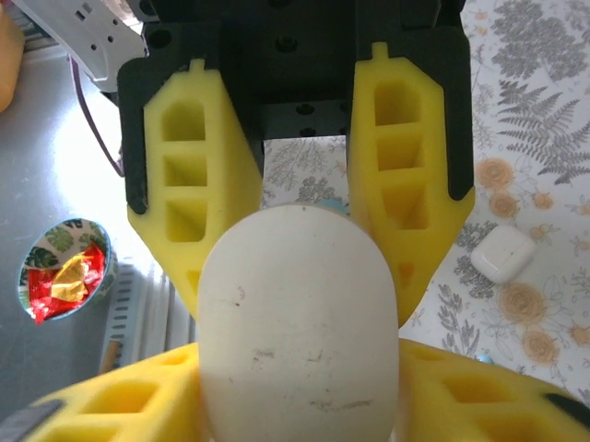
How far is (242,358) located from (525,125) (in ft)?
1.563

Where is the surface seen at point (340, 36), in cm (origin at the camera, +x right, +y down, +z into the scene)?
(1.2, -5.3, 10.3)

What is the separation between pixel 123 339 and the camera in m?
0.425

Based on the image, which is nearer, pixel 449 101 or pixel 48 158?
pixel 449 101

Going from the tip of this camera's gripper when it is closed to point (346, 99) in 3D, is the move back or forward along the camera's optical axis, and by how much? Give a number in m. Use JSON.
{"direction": "forward", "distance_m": 0.031}

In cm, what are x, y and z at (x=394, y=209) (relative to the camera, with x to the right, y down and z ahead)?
(2.3, -0.3, 8.8)

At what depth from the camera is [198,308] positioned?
0.072 meters

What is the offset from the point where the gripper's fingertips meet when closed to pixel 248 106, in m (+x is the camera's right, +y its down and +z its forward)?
(-0.017, -0.073, 0.024)

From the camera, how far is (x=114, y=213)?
50.5 cm

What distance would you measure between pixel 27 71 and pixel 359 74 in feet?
2.772

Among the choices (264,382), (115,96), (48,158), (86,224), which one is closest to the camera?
(264,382)

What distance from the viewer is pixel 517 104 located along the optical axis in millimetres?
439

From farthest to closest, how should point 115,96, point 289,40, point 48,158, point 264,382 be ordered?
point 48,158, point 115,96, point 289,40, point 264,382

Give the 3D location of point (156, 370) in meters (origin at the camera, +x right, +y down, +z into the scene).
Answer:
(-0.029, 0.031, 0.074)

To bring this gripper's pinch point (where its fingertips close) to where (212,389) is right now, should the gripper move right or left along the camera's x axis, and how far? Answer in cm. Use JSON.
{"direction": "left", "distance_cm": 1.8}

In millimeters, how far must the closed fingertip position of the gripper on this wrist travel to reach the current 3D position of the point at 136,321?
399

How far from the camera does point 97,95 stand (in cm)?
61.4

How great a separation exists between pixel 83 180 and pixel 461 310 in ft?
1.789

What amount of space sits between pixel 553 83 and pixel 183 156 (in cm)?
51.7

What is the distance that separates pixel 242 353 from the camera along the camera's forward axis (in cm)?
6.8

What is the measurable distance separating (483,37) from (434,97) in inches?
20.44

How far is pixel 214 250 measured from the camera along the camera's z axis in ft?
0.233

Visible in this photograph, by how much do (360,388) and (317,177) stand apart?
399 millimetres

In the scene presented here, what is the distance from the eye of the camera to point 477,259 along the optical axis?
1.189ft

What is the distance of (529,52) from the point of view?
18.29 inches

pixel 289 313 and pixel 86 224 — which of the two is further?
pixel 86 224
